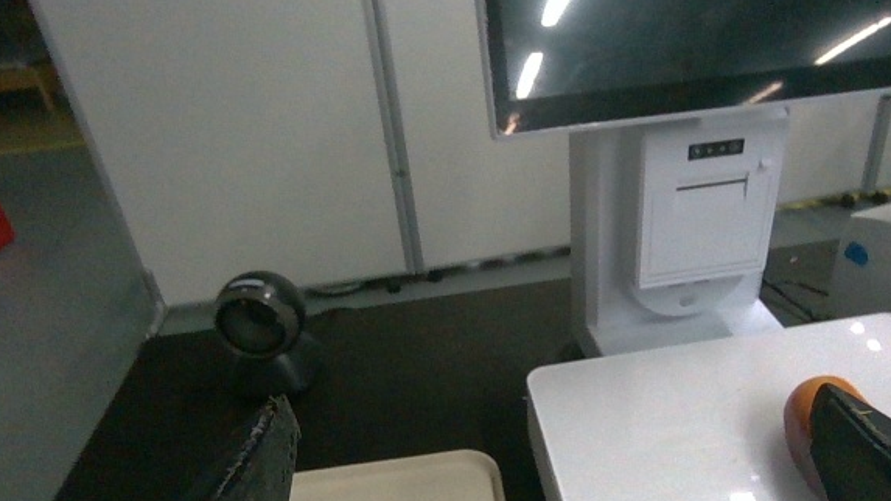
The three-part move needed to put the fingertips on the scale seen at (x=680, y=489) is 12.0 cm to the right, 26.8 cm down and 22.0 cm forward.
